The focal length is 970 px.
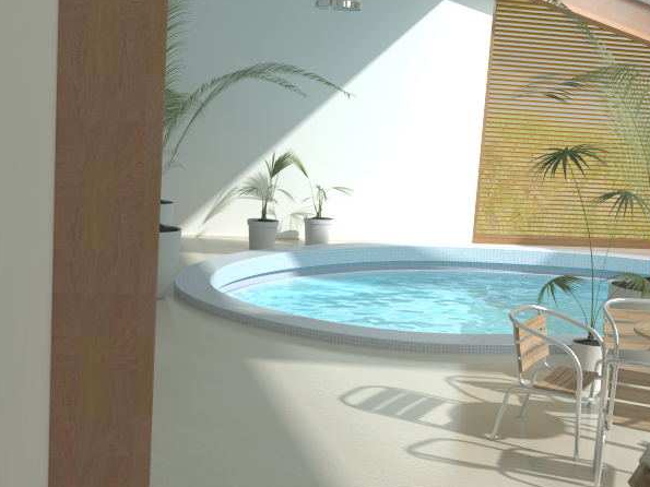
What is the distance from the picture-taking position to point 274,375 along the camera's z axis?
21.7ft

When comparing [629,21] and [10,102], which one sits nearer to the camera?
[10,102]

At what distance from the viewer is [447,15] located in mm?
13666

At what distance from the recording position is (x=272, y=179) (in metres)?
13.4

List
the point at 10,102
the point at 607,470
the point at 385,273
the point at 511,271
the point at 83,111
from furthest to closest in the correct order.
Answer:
the point at 511,271
the point at 385,273
the point at 607,470
the point at 83,111
the point at 10,102

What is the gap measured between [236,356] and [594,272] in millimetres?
7962

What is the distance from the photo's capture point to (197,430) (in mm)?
5365

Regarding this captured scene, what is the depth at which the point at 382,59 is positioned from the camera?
13536 millimetres

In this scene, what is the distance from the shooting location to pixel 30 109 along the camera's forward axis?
1303 millimetres

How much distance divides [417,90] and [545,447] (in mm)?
8854

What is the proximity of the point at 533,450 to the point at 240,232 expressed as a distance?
8397mm

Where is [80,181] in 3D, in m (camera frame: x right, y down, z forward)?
(-0.70, -0.18, 2.75)

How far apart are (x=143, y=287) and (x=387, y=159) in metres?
11.1

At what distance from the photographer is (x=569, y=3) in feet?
45.1

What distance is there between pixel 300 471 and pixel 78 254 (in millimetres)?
2450

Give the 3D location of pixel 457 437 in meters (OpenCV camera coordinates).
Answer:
(0.76, 1.12, 5.57)

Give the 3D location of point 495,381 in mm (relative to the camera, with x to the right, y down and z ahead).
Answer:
(1198, 973, 6840)

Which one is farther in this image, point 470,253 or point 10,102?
point 470,253

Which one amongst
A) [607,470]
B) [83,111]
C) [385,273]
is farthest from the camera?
[385,273]

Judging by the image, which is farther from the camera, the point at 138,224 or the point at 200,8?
the point at 200,8

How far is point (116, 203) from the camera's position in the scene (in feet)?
9.12

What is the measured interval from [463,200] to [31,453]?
12813 millimetres

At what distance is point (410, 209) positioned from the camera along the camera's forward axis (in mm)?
13954
